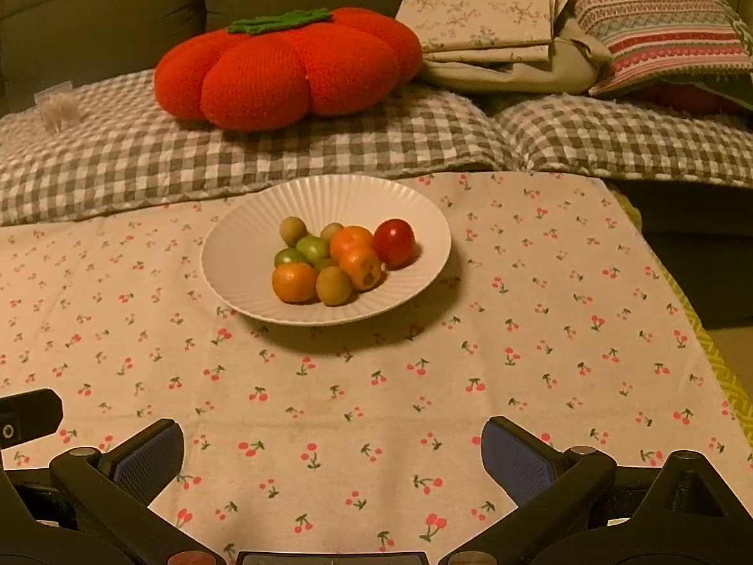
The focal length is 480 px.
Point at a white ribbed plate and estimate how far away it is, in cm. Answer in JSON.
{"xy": [238, 251], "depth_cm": 42.2}
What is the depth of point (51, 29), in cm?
86.8
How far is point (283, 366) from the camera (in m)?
0.354
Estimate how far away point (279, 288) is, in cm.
36.6
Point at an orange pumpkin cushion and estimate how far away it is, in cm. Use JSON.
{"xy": [256, 74], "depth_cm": 48.5}
